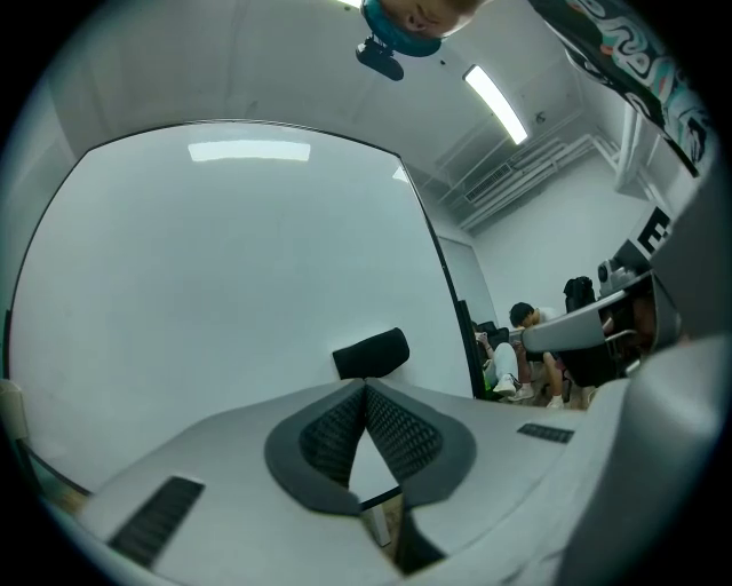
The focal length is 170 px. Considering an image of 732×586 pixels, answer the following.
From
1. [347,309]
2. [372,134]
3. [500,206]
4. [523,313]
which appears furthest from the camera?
[500,206]

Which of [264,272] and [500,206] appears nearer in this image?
[264,272]

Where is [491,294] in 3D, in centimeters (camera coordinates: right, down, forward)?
(233.7, 6.5, 280.4)

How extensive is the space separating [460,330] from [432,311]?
9.3cm

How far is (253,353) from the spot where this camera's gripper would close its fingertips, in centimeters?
16.8

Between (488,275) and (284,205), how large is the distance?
3596 mm

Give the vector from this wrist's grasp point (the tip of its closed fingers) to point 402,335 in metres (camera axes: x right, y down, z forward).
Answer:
(0.046, 0.014, 0.141)

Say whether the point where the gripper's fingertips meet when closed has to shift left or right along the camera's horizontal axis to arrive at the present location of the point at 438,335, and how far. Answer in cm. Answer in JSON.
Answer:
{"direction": "right", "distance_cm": 13.8}

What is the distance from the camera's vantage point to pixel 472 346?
0.352 m

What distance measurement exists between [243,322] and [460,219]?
3924 mm

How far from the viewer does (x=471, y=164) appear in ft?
7.820

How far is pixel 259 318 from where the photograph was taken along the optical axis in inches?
7.99

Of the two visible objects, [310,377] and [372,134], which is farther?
[372,134]

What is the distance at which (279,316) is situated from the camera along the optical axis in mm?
215

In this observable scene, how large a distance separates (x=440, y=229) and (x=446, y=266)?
270.0cm

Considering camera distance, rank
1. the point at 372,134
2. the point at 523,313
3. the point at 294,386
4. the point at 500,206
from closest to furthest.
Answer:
the point at 294,386, the point at 523,313, the point at 372,134, the point at 500,206

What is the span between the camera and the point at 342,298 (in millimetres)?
264

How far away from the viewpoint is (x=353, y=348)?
0.704 ft

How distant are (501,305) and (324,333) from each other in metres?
3.462

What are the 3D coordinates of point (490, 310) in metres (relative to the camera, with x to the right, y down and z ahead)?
(2.181, 0.342, 2.640)

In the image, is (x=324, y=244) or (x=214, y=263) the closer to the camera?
(x=214, y=263)

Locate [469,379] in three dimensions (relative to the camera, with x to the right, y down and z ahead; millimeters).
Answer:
(232, 198, 328)

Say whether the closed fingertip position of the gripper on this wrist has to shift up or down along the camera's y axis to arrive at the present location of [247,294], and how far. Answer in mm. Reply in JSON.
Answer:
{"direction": "up", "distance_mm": 49}

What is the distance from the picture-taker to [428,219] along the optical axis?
452 mm

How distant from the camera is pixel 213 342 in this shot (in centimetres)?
16.8

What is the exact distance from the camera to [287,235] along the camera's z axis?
0.257 meters

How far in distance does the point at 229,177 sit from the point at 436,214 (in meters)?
3.191
